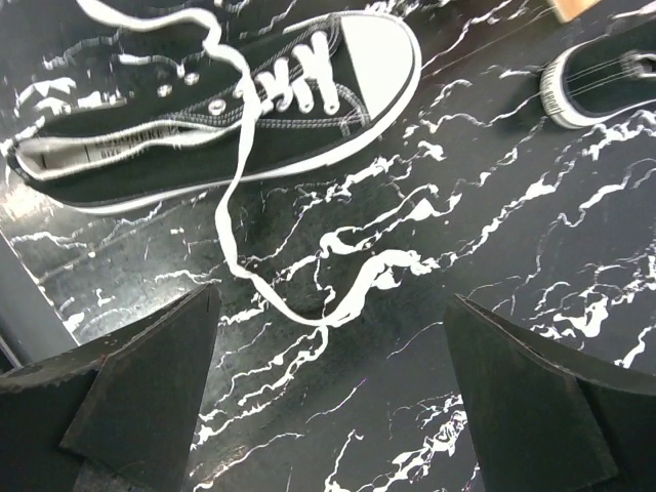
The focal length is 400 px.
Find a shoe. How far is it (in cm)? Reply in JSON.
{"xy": [600, 79], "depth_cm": 28.6}
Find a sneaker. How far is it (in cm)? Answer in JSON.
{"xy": [333, 79], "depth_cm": 25.4}
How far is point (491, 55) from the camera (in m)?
0.33
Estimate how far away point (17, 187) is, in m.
0.25
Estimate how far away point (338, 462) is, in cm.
29.7
